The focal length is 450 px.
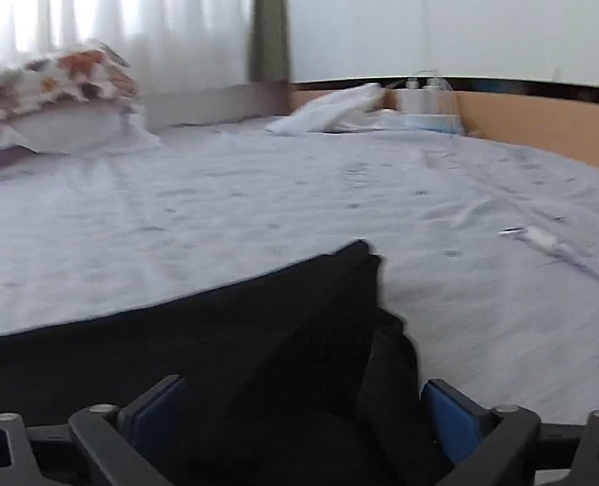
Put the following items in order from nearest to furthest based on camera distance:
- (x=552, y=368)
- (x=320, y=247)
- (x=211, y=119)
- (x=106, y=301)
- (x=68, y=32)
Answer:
(x=552, y=368)
(x=106, y=301)
(x=320, y=247)
(x=68, y=32)
(x=211, y=119)

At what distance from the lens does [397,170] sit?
592 millimetres

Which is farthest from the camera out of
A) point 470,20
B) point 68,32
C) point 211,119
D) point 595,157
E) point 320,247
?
point 211,119

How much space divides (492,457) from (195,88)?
1.820 meters

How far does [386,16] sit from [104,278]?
1.066m

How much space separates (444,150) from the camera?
0.699 m

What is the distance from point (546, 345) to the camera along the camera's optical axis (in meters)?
0.201

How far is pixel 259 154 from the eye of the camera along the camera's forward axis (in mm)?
828

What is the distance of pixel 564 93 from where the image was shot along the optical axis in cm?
69.6

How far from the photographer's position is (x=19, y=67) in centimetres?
103.3

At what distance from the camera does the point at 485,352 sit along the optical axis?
0.204m

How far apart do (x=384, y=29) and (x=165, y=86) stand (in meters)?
0.927

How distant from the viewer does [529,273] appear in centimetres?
27.6

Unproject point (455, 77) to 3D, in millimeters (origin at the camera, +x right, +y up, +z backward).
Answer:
(351, 380, -939)

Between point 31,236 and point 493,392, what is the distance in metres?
0.510

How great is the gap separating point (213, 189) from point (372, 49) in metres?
0.819

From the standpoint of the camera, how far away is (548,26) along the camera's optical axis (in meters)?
0.687

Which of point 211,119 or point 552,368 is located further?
point 211,119

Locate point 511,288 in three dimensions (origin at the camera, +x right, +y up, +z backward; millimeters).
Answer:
(133, -27, -261)

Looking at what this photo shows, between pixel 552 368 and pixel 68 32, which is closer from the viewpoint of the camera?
pixel 552 368

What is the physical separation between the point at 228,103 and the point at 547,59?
1.329 meters

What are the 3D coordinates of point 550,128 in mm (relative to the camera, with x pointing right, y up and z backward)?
(451, 216, -713)

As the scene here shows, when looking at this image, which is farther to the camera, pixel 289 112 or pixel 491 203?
pixel 289 112
